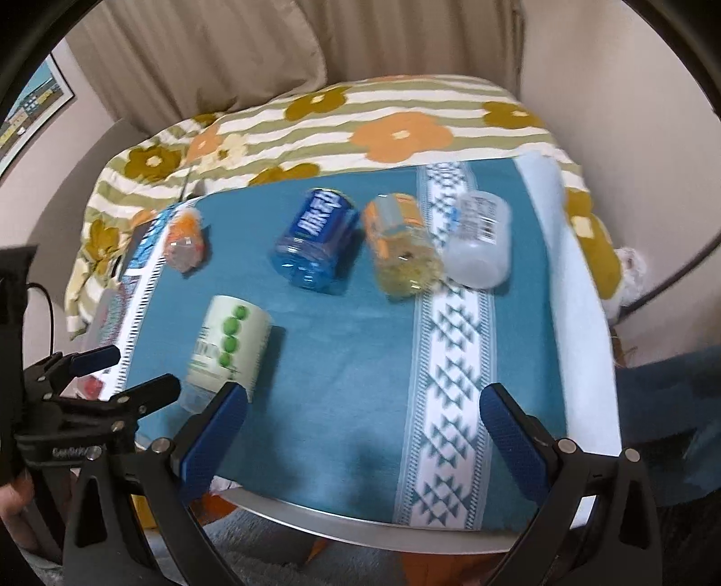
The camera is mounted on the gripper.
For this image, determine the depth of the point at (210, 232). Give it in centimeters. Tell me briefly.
Looks like 36.3 cm.
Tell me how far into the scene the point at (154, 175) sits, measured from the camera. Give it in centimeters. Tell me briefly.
Somewhere near 86.7 cm.
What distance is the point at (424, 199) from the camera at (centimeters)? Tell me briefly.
It's roughly 30.6 cm from the lens.
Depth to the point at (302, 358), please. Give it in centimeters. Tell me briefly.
Its depth is about 25.0 cm.
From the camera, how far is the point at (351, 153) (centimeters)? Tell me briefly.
Depth: 66.7 cm.
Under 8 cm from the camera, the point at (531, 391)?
No.
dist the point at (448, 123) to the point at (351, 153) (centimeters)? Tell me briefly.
Looks like 30.8 cm.
